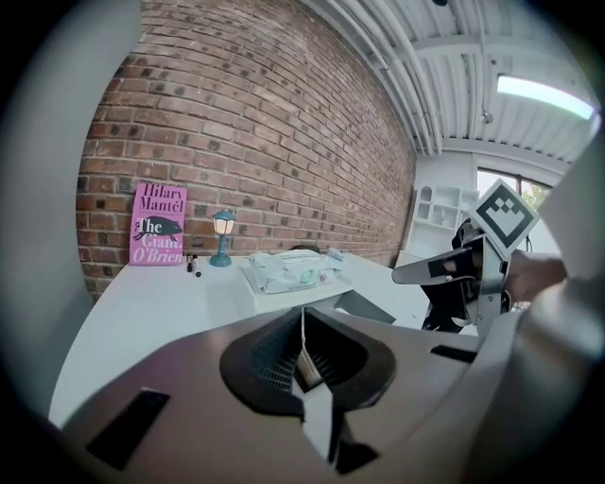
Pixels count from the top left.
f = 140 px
In this picture, how far from the camera is point 357,313 (mm)? A rough figure will do. Approximately 296mm.
Say the depth of point 403,213. [mm] A rough figure will do. The camera is 1946mm from point 403,213.
What's the distance between point 190,138 and point 291,158 (mm)? A rough figure will do. Estimated: 416mm.
Need depth of point 267,235 from the camera. [mm] A rough figure will do. Roughly 634mm from the viewpoint.
Guess how far point 190,138 is from the lens. [mm] A rough figure will do. Estimated at 346mm.
What's the camera's distance to point 375,189 (mm)? A rough figure will do. About 1173mm from the camera.
Are the camera and point 291,158 separated by more than 300mm? Answer yes or no. yes
